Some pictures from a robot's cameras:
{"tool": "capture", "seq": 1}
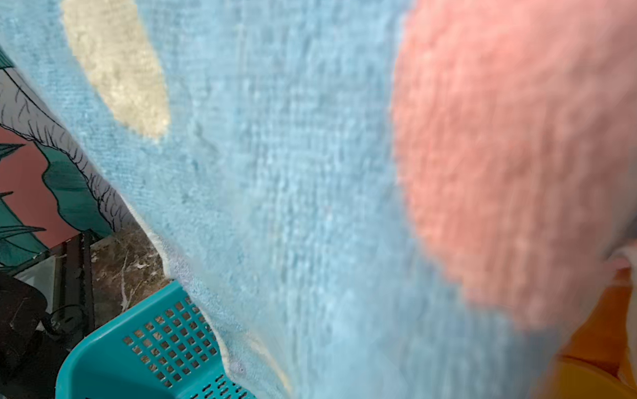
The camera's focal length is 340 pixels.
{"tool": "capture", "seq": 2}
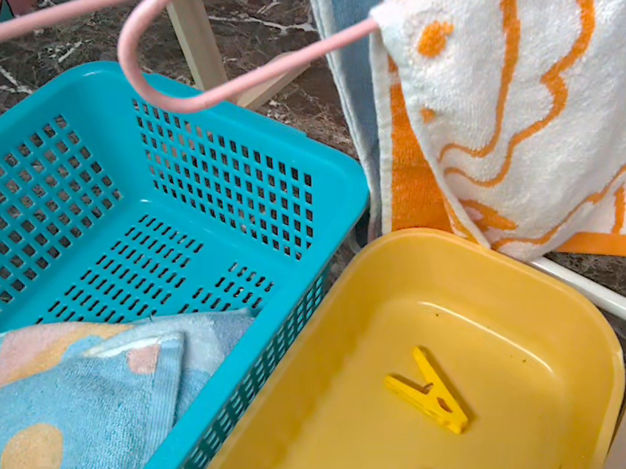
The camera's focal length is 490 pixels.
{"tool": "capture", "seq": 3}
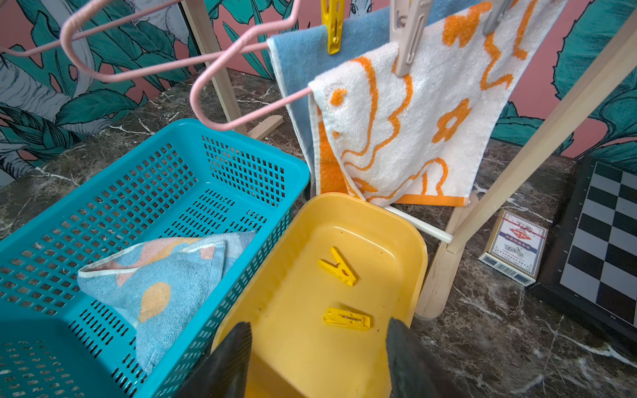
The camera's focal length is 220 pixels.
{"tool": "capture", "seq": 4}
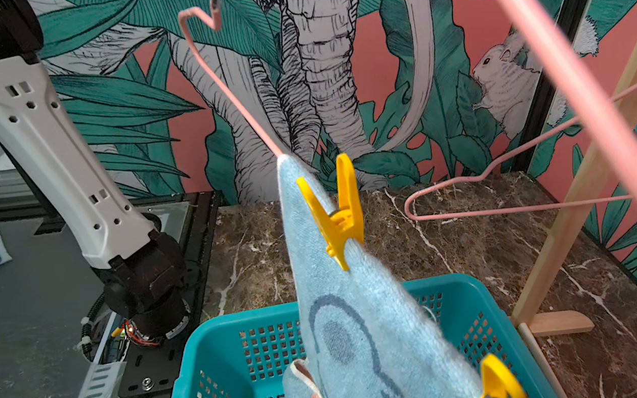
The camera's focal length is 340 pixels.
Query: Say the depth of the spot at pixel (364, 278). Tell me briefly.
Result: Somewhere near 149 mm.
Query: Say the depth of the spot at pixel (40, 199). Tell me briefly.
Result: The depth is 375 mm.
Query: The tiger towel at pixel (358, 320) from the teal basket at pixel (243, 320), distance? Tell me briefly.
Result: The distance is about 254 mm.
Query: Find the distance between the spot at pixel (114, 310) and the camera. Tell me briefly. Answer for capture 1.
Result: That's 513 mm.
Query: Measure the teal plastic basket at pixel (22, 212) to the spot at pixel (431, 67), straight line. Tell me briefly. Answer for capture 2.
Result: Roughly 329 mm in a straight line.
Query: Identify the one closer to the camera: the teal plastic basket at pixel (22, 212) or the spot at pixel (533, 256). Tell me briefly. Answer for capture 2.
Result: Pretty sure it's the spot at pixel (533, 256).
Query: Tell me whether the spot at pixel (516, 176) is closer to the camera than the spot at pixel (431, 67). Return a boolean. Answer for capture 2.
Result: false
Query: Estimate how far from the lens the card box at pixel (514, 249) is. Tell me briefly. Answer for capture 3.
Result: Close to 302 mm.
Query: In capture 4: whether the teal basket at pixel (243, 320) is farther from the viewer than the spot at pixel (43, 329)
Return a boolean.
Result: false
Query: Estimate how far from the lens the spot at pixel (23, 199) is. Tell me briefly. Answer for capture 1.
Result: Approximately 623 mm.
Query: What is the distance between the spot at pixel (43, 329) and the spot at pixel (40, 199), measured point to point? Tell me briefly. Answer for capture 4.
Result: About 258 mm apart.
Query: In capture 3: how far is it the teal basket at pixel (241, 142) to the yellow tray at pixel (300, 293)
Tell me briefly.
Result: Close to 212 mm.
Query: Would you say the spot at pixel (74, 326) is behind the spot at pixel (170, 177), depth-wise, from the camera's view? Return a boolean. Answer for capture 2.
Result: false
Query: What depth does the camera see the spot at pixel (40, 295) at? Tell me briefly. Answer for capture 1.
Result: I'd say 406 mm.
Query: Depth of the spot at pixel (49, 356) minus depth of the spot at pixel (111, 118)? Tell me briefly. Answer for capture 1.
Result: Roughly 312 mm farther from the camera.
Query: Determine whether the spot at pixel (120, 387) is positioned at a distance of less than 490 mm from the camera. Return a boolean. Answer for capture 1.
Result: true
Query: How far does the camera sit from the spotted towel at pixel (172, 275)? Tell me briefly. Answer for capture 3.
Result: Around 266 mm.
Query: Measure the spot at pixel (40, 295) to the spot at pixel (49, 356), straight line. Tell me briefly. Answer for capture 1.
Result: The distance is about 69 mm.
